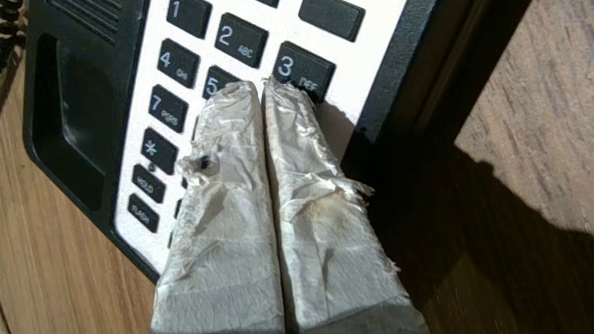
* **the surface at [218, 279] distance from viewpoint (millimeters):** 76
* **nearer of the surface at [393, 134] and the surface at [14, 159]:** surface at [393, 134]
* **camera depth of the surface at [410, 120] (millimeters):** 122
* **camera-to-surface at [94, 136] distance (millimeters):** 200
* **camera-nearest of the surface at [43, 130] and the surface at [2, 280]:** surface at [43, 130]
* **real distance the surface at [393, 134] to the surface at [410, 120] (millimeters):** 6
